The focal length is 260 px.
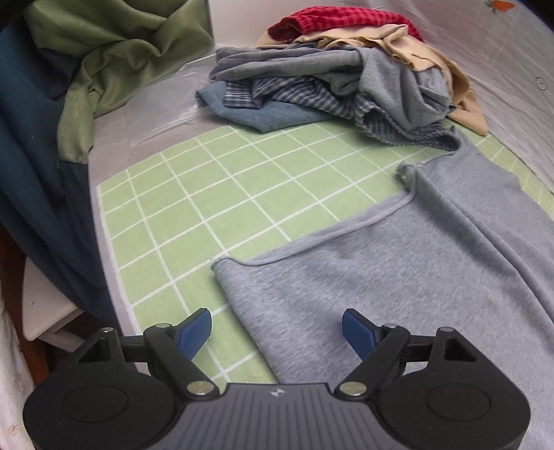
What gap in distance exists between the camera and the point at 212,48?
41.9 centimetres

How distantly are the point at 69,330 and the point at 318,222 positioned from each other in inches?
29.25

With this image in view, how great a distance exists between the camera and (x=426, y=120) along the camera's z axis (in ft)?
0.942

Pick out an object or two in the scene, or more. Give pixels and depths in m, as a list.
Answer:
- small bunched cuff (407, 171): 0.234 m
- green grid mat (208, 215): 0.218 m
- grey sweatpants (398, 277): 0.183 m

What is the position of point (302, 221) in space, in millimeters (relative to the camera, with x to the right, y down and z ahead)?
(22, -26, 214)

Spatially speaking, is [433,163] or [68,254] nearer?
[433,163]

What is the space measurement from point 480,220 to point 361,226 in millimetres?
146

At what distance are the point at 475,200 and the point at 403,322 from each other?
20.4 centimetres

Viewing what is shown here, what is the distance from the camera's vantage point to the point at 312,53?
297 millimetres

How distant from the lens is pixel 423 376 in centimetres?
5.9

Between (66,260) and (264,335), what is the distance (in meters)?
0.429

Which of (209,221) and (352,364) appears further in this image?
(209,221)

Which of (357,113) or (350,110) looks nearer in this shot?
(357,113)

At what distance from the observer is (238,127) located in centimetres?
30.0

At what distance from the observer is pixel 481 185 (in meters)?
0.257

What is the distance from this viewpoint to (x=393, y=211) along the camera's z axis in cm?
22.0

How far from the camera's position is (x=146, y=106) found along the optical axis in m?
0.343

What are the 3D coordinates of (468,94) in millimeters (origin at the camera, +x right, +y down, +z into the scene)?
(433, -354, 375)
